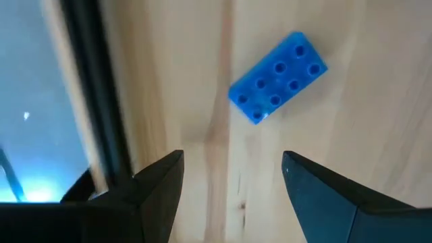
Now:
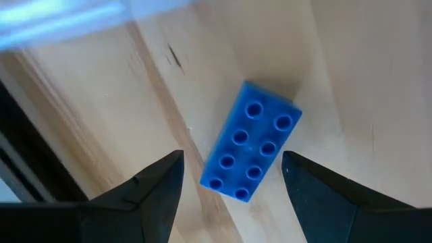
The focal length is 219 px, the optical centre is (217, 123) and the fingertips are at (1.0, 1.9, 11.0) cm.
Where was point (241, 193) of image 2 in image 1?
[257, 114]
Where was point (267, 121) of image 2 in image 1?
[304, 64]
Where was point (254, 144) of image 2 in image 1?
[286, 77]
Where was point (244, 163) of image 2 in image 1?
[271, 90]
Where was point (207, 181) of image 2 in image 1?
[237, 94]
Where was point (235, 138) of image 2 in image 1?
[276, 67]
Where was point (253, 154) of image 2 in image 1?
[282, 85]
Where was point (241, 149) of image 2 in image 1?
[275, 78]
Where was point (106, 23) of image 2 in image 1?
out of view
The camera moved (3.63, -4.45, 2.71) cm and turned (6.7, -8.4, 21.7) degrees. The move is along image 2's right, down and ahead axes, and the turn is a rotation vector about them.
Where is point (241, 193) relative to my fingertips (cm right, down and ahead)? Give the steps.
Same point in image 1: (257, 114)
Lens distortion: small
With the camera's turn undone = (257, 114) rotated by (-6.7, 8.4, -21.7) degrees = (289, 118)
Disparity in y = 118 - 193 = -75 px
Pixels from centre = 118 - 123 = -5 px
Depth = (focal length * move down - pixels from centre * move ahead) / disparity = (219 * (-4.45) - (-5) * 2.71) / (-75) = (-974.55 - (-13.55)) / (-75) = -961 / (-75) = 12.8 cm
Right of the camera = (x - centre x) * depth / focal length = (241 - 217) * 12.8 / 219 = 1.4 cm
Down from the camera = (y - centre y) * depth / focal length = (193 - 123) * 12.8 / 219 = 4.1 cm
From the fingertips = (right, down, depth) - fingertips = (1.4, 4.1, 12.8) - (1.0, 1.9, 11.0) = (0.4, 2.2, 1.8) cm
Between the fingers? no
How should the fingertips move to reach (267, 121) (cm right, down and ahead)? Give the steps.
Same point in image 1: (304, 64)
Lens distortion: small
With the camera's turn undone = (304, 64) rotated by (-6.7, 8.4, -21.7) degrees = (314, 53)
Disparity in y = 53 - 121 = -68 px
Pixels from centre = 53 - 123 = -70 px
Depth = (focal length * move down - pixels from centre * move ahead) / disparity = (219 * (-4.45) - (-70) * 2.71) / (-68) = (-974.55 - (-189.7)) / (-68) = -784.85 / (-68) = 11.5 cm
Right of the camera = (x - centre x) * depth / focal length = (267 - 217) * 11.5 / 219 = 2.6 cm
Down from the camera = (y - centre y) * depth / focal length = (121 - 123) * 11.5 / 219 = -0.1 cm
From the fingertips = (right, down, depth) - fingertips = (2.6, -0.1, 11.5) - (1.0, 1.9, 11.0) = (1.6, -2.0, 0.5) cm
Between the fingers? maybe
